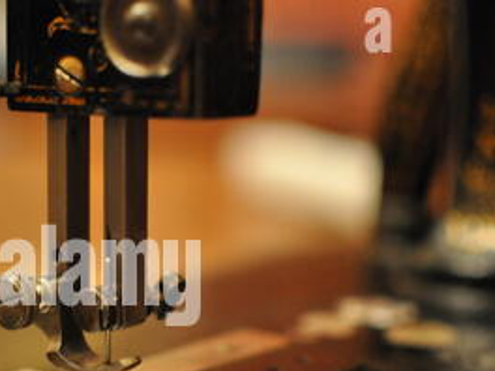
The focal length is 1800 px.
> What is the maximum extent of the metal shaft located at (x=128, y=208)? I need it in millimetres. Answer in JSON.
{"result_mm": 38}
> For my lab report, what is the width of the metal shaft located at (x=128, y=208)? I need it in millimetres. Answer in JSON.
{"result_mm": 8}
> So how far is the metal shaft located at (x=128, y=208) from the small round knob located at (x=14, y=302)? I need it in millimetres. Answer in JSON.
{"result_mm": 27}
